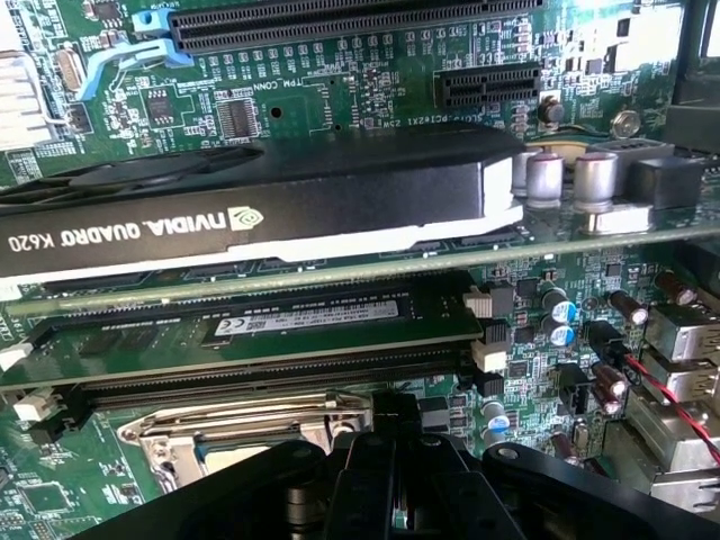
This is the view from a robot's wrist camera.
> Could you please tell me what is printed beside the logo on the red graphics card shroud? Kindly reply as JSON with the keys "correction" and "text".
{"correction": "The graphics card shroud is black, not red.", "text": "NVIDIA QUADRO K620"}
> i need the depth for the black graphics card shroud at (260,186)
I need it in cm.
6.0
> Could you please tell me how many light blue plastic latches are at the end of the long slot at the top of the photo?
There is one light blue latch.
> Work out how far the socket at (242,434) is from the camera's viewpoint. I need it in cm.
16.5
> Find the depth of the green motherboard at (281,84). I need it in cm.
12.0
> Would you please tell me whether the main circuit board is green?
Yes, it is green.
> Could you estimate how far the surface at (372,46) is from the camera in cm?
11.7
